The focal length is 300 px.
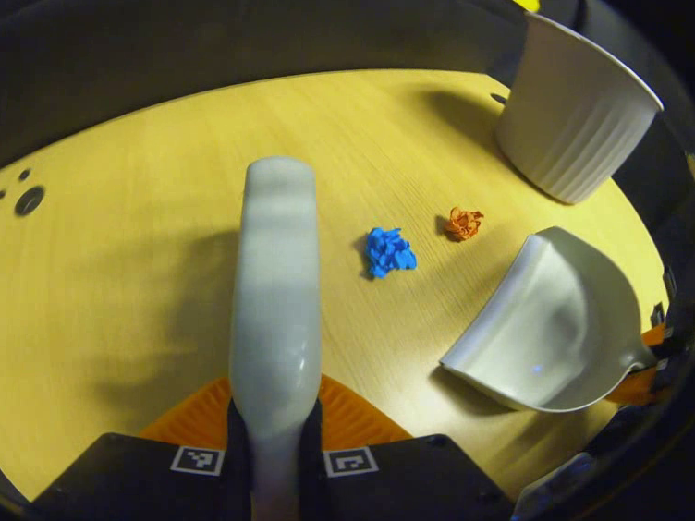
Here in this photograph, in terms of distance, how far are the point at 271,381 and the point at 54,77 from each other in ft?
1.382

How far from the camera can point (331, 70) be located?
0.378m

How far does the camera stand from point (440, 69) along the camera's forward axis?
0.463 metres

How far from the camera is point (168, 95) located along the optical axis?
285mm

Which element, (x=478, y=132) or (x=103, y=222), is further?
(x=478, y=132)

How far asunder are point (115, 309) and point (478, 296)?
0.302 meters

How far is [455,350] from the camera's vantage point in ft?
0.709

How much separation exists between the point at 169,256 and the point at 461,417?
0.918 ft

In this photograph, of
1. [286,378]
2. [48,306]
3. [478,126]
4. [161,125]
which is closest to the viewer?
[286,378]

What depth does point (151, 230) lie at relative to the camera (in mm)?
209

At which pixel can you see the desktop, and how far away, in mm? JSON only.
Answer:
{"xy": [124, 292], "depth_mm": 181}

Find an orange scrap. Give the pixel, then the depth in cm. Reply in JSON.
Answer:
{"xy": [464, 224], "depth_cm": 26.4}

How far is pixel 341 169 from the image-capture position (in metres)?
0.278

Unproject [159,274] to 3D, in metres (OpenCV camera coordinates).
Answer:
(-0.144, 0.015, 0.195)

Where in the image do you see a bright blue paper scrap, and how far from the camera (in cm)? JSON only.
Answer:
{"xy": [389, 252], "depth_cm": 23.2}

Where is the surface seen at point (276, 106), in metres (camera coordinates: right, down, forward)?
(-0.077, -0.216, 0.312)

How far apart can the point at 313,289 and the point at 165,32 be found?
1.189 feet

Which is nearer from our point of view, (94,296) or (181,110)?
(94,296)

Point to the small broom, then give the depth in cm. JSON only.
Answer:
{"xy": [274, 273], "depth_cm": 11.7}

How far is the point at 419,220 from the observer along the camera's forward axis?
0.267 m

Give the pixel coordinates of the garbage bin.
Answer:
(572,121)

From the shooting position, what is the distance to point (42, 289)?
15.7cm
